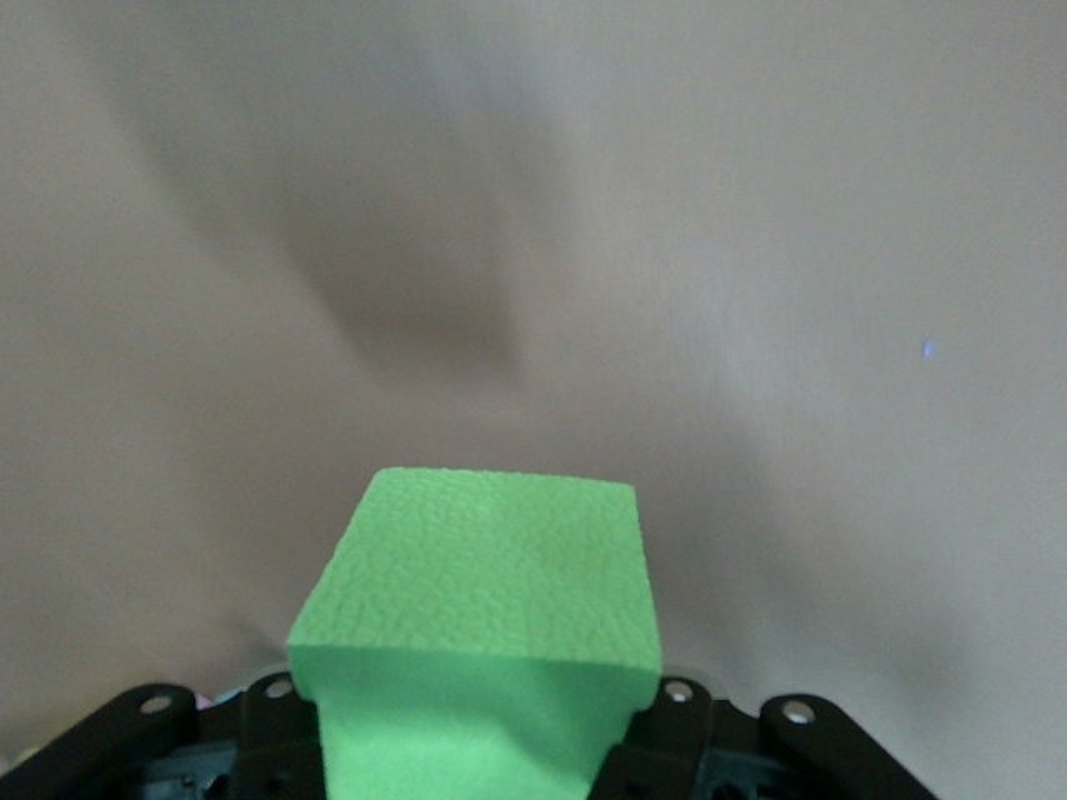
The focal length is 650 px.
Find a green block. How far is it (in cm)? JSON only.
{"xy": [475, 637], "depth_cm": 10.5}
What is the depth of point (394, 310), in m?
0.253
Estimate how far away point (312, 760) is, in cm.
8.9
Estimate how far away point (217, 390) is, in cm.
27.0
